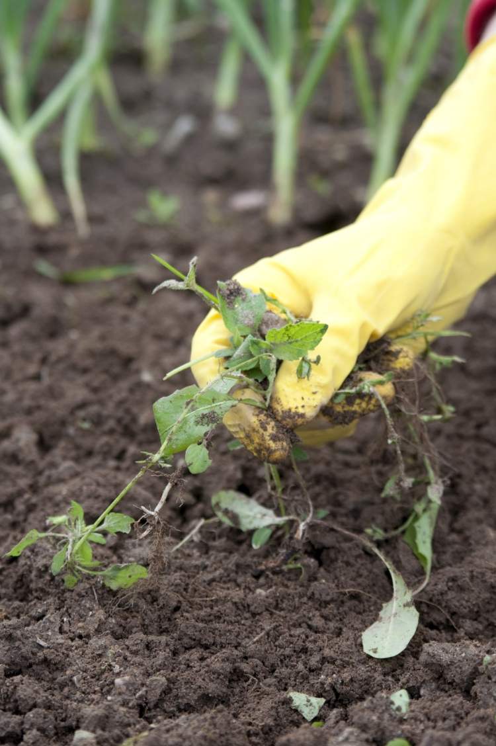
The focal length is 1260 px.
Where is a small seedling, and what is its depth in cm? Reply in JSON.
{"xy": [158, 208], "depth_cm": 117.2}
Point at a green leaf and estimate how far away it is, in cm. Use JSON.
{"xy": [391, 619], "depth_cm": 71.7}
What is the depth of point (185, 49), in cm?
154.9
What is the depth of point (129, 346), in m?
0.950
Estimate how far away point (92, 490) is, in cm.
78.7
